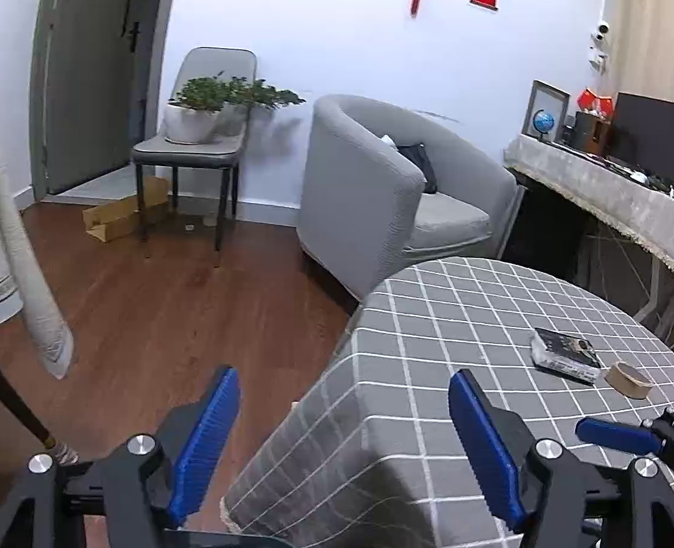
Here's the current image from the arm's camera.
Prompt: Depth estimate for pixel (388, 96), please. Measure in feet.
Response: 5 feet

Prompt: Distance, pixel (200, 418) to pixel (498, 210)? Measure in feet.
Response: 5 feet

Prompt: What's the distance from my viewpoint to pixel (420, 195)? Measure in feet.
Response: 3 feet

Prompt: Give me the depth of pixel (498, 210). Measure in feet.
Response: 4 feet

